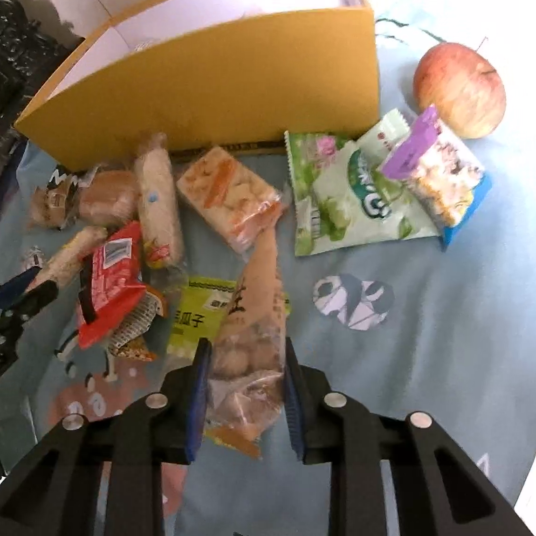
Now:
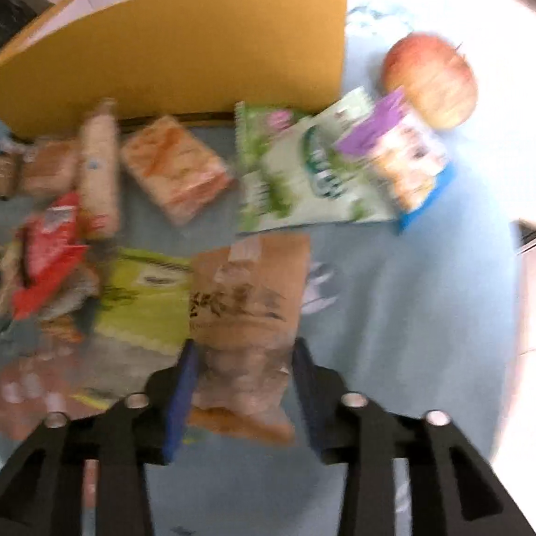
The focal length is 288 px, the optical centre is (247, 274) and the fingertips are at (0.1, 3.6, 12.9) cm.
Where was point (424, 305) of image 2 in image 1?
[469, 315]
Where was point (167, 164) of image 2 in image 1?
[224, 195]
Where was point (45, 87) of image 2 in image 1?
[94, 122]
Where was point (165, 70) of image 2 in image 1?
[212, 104]
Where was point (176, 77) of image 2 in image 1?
[223, 110]
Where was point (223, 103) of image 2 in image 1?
[269, 132]
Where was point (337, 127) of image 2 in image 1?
[379, 149]
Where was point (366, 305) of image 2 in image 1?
[415, 319]
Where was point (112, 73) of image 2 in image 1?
[157, 108]
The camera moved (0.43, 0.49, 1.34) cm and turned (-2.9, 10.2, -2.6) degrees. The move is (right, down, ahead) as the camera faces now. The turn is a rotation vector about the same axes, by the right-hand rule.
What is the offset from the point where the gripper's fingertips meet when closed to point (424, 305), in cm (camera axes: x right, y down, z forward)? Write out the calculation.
Match in image 1: (469, 315)
Lens distortion: too large to triangulate
Depth ≈ 14.3 cm
Right of the camera ≈ 10.3 cm
Down from the camera ≈ 1.8 cm
From the fingertips = (right, down, depth) - fingertips = (10.3, 1.8, 14.3) - (0.1, 3.6, 12.9) = (10.2, -1.8, 1.4) cm
Would closing now pinch that exact spot? no
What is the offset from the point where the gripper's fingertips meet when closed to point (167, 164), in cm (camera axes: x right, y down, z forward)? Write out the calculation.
Match in image 1: (224, 195)
Lens distortion: too large to triangulate
Depth ≈ 16.3 cm
Right of the camera ≈ -4.9 cm
Down from the camera ≈ -6.8 cm
From the fingertips = (right, down, depth) - fingertips = (-4.9, -6.8, 16.3) - (0.1, 3.6, 12.9) = (-5.0, -10.4, 3.4) cm
Would closing now pinch that exact spot? no
